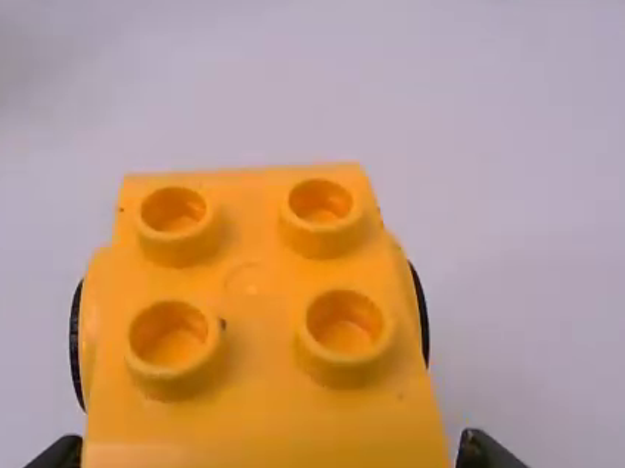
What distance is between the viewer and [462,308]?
0.19 metres

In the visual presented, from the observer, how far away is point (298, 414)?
56mm

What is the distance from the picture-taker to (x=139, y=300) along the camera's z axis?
0.211 ft

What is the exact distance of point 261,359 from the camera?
60mm

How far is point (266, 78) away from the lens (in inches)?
11.23

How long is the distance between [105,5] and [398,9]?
0.19 metres

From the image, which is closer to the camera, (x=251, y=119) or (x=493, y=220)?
(x=493, y=220)

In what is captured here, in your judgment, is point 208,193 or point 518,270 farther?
point 518,270

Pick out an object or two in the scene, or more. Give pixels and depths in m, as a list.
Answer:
- taxi (252,396): 0.057 m

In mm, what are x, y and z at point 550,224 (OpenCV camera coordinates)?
(81, -3, 204)

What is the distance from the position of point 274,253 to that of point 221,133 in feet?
0.66

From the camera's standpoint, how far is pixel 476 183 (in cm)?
22.1

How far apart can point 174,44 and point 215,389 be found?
298 mm

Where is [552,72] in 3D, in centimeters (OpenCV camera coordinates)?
(10.2, -6.9, 25.8)

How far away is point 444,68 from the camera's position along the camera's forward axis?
0.889ft

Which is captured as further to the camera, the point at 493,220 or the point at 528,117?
the point at 528,117

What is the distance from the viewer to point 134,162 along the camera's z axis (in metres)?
0.26

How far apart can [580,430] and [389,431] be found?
123 millimetres
